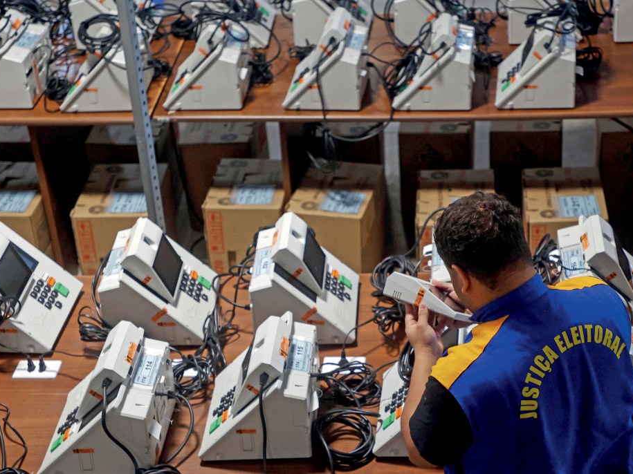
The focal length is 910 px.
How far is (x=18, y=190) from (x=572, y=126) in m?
3.04

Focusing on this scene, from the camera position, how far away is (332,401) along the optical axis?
7.96 ft

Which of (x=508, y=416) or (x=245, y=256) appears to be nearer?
(x=508, y=416)

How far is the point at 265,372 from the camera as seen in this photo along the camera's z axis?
217 cm

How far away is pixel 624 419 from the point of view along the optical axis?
1733 millimetres

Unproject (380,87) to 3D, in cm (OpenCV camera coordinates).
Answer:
(26, -61, 367)

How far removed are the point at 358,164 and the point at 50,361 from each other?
69.5 inches

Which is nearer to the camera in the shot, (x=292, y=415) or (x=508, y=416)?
(x=508, y=416)

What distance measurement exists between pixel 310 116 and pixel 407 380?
1.41 meters

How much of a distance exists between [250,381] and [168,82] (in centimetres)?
188

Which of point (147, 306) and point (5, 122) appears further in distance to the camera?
point (5, 122)

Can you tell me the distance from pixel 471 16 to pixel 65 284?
2309 mm

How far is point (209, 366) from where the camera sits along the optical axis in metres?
2.56

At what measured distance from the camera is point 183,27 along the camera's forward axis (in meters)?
4.16

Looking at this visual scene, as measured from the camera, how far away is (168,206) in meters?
4.00

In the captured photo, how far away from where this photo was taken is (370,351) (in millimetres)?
2624

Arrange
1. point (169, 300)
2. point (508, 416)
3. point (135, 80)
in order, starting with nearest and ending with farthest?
point (508, 416)
point (169, 300)
point (135, 80)

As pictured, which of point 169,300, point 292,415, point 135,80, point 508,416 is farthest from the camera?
point 135,80

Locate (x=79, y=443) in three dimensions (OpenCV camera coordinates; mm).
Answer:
(-577, 504, 2209)

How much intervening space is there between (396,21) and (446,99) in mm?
770

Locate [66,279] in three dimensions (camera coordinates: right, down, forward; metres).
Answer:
(-0.80, 0.14, 2.89)

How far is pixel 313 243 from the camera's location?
8.98ft

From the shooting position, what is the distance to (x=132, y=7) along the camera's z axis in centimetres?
305
